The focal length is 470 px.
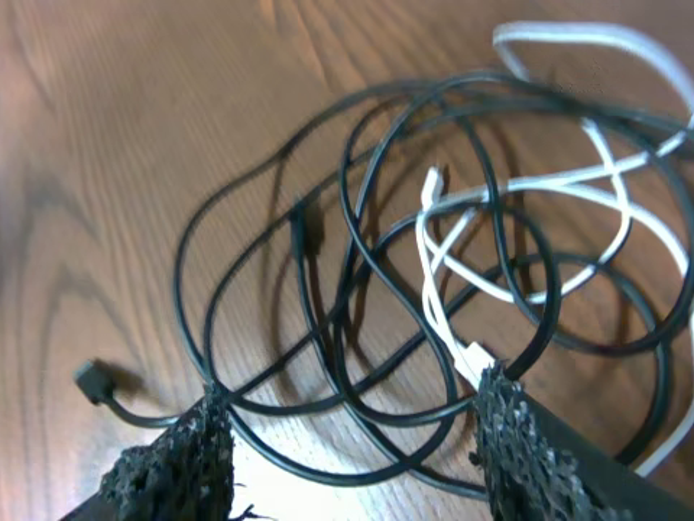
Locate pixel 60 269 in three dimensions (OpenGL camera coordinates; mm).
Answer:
(-191, -6, -308)

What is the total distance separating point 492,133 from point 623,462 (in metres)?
0.159

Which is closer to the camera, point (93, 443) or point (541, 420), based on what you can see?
point (541, 420)

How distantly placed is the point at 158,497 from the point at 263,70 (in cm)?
30.3

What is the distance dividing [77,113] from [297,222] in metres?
0.242

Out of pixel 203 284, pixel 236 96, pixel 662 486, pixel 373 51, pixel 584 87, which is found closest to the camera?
pixel 662 486

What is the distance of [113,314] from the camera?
0.280 metres

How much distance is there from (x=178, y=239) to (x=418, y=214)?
0.149 metres

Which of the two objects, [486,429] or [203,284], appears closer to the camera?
[486,429]

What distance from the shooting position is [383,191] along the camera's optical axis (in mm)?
251

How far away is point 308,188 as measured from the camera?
0.268 meters

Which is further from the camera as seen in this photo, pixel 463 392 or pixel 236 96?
pixel 236 96

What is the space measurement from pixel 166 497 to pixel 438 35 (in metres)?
0.284

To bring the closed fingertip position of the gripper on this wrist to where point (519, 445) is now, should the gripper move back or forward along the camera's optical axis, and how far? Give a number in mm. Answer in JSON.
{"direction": "back", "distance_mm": 25}

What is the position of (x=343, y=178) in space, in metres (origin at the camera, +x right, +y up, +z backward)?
(-0.002, 0.042, -0.239)

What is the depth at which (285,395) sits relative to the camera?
22.7 centimetres

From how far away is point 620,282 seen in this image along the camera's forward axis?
0.197 meters

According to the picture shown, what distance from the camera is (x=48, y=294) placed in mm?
304

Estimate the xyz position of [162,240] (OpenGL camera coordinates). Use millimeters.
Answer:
(-114, 12, -289)

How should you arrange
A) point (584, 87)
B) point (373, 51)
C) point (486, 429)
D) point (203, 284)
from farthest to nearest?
1. point (373, 51)
2. point (203, 284)
3. point (584, 87)
4. point (486, 429)

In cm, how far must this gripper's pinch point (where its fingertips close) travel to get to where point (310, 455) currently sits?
13.1

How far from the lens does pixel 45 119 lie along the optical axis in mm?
379

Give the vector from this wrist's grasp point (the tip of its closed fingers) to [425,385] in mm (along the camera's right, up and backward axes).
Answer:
(37, -21, -114)

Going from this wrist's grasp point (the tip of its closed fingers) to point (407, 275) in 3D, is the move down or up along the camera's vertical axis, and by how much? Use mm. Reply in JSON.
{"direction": "up", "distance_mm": 27}

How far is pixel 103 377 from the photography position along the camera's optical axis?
25.5cm

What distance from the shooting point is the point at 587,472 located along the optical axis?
0.061 metres

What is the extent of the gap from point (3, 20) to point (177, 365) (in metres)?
0.449
